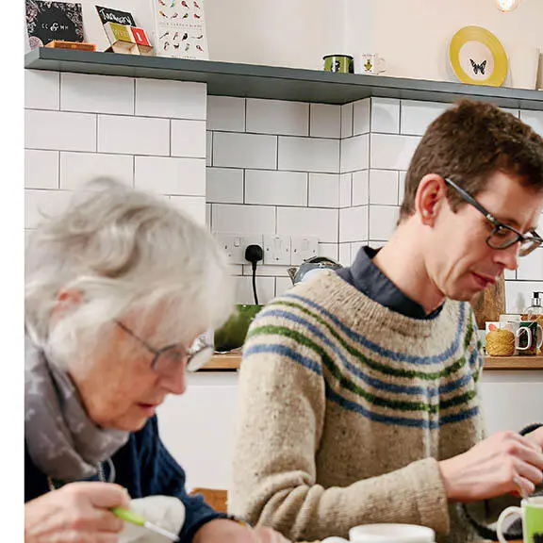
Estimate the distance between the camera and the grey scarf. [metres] 1.87
